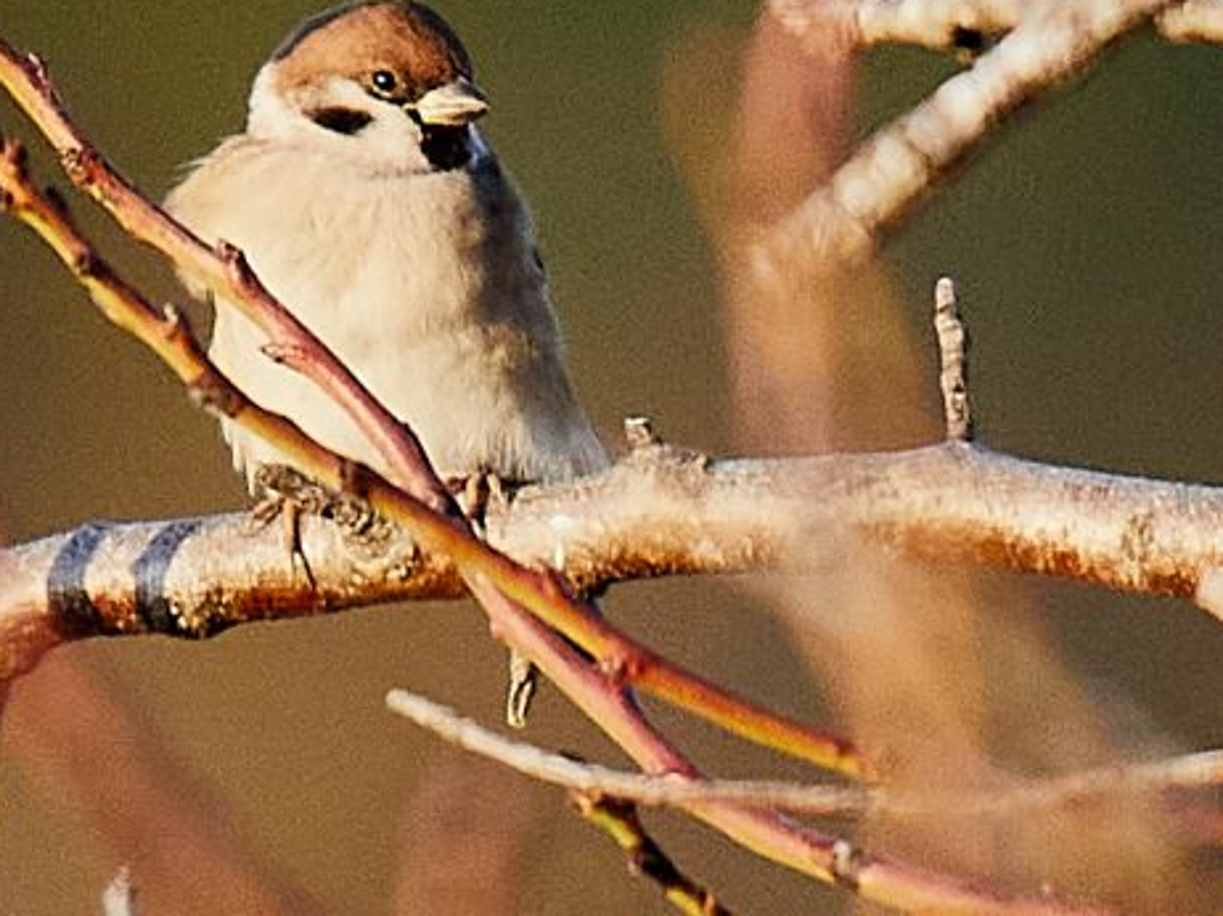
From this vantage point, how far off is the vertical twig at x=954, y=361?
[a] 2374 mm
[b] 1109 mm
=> [b]
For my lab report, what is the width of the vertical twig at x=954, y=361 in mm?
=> 5 mm
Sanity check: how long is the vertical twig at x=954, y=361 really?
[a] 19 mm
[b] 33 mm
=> [b]
